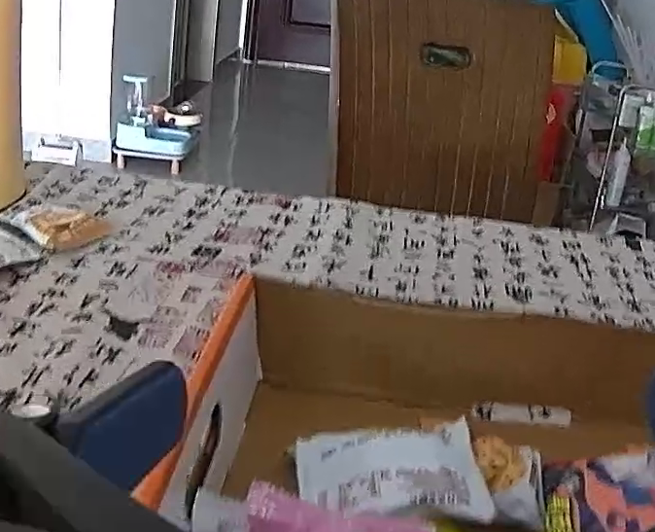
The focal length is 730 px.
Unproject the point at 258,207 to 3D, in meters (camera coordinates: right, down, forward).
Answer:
(-0.063, -0.053, 0.663)

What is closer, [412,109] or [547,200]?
[412,109]

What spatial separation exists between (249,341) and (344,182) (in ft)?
2.67

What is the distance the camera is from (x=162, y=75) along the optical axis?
10.871 ft

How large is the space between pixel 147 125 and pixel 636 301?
8.318 ft

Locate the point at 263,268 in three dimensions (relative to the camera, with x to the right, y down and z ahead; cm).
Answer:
(-4.8, 0.3, 55.3)

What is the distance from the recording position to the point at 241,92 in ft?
12.93

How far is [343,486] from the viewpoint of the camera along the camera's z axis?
301 millimetres

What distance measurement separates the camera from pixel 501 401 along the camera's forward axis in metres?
0.41

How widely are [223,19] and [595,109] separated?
2716mm

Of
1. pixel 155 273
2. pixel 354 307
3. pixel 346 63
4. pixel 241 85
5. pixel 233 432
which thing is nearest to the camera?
pixel 233 432

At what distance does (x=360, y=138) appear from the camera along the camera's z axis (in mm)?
1160

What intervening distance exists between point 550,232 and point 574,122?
177.3cm

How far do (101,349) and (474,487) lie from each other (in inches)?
9.71

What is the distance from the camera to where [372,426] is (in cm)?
39.5

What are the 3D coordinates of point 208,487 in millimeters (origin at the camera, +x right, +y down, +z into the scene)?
(-55, 100, 315)

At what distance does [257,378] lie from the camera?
412 millimetres

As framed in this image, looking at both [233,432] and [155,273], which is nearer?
[233,432]

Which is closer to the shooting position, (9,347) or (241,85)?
(9,347)

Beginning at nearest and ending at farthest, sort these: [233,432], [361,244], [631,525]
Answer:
[631,525] < [233,432] < [361,244]

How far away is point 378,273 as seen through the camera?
1.860ft

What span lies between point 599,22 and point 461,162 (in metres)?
1.62

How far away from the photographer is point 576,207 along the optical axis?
2.19m
